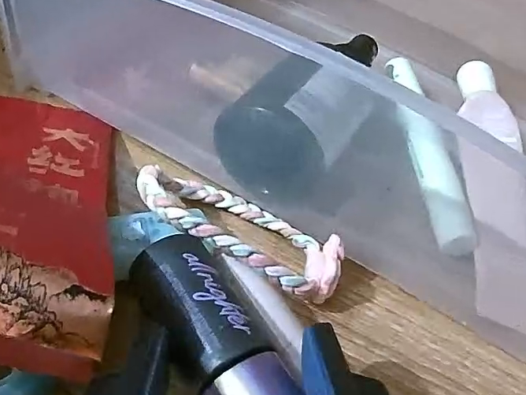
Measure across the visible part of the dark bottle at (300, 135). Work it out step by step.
True size: about 3.3 cm
Edge pixels: (247, 91), (333, 162)
Size in the image = sqrt((333 - 247)^2 + (162 - 91)^2) = 112 px
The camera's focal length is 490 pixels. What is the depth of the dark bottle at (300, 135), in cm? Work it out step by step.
Depth = focal length * true size / size in the image = 490 * 3.3 / 112 = 14.4 cm
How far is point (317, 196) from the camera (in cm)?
15.8
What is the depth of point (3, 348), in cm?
9.1
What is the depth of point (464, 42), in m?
0.231
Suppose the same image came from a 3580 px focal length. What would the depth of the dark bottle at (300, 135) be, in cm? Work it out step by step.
Depth = focal length * true size / size in the image = 3580 * 3.3 / 112 = 105.5 cm
